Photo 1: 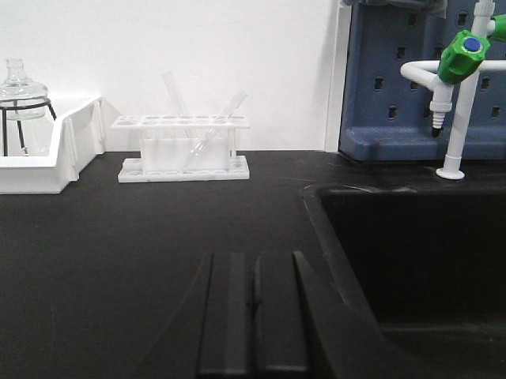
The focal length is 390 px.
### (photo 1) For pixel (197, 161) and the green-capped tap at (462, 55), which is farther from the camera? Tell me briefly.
That's pixel (197, 161).

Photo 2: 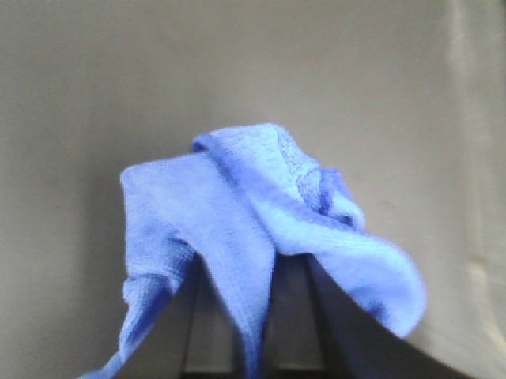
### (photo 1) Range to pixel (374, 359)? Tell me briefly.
Close to 6.9 cm.

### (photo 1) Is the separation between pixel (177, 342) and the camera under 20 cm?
Yes

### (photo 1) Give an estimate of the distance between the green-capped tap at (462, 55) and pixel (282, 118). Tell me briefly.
Roughly 41.5 cm.

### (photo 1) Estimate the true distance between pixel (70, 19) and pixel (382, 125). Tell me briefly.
Close to 61.7 cm.

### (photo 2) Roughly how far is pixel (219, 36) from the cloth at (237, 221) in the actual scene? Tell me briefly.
They're about 9.2 cm apart.

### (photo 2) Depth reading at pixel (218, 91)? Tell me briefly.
About 16.0 cm from the camera.

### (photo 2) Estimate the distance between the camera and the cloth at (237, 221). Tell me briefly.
10.8 cm or so.

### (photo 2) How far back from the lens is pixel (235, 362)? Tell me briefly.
7.5 cm or so.

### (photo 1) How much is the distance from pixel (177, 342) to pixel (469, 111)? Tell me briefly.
It's about 68.0 cm.

